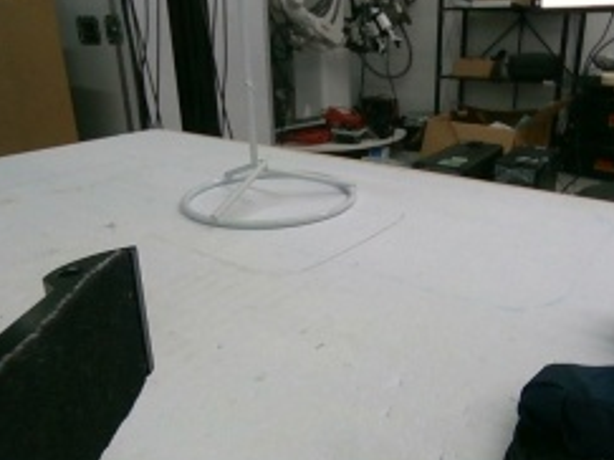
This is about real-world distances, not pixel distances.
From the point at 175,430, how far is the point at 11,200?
0.353 m

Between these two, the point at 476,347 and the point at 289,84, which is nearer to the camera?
the point at 476,347

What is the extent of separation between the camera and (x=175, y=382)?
22.2 centimetres

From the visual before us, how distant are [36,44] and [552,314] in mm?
2119

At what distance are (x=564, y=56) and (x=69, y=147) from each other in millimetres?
2576

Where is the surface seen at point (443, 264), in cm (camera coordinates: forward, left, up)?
(30.9, -7.8, -2.0)

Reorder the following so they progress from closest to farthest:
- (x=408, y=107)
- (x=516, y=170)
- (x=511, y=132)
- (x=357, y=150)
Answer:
1. (x=516, y=170)
2. (x=511, y=132)
3. (x=357, y=150)
4. (x=408, y=107)

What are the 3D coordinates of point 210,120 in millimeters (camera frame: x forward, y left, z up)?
(1620, 274, 317)

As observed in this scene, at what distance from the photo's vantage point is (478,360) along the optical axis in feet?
0.729

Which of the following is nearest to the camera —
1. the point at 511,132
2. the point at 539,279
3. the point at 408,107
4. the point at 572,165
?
the point at 539,279

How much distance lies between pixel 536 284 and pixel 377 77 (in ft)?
11.259

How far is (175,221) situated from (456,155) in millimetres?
1485

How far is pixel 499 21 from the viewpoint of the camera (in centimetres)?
308.0

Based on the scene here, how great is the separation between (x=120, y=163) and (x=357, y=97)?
316.0cm

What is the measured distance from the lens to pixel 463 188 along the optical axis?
0.441 m

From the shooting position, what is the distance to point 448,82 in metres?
3.327

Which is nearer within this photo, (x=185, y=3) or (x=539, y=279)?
(x=539, y=279)

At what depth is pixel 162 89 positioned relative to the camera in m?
1.860

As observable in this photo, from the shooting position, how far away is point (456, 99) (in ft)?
10.930

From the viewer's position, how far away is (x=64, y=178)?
537 mm

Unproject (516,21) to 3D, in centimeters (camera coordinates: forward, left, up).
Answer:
(303.2, -118.3, 117.5)

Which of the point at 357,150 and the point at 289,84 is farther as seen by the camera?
the point at 289,84

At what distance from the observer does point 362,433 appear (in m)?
0.187
